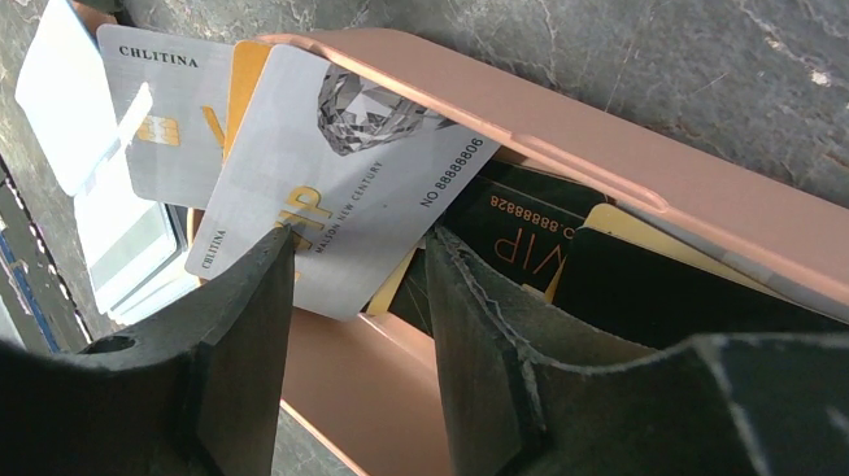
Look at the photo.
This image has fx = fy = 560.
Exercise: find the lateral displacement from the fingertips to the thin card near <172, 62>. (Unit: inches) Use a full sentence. I need to move sideways to line up with the thin card near <172, 62>, and the move is 1.7 inches left.
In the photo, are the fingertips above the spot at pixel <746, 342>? Yes.
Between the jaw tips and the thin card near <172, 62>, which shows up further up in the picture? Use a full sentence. In the picture, the thin card near <172, 62> appears further up.
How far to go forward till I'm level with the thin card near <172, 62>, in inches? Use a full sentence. Along the tool axis, the thin card near <172, 62> sits beyond the tool tip by 0.7 inches.
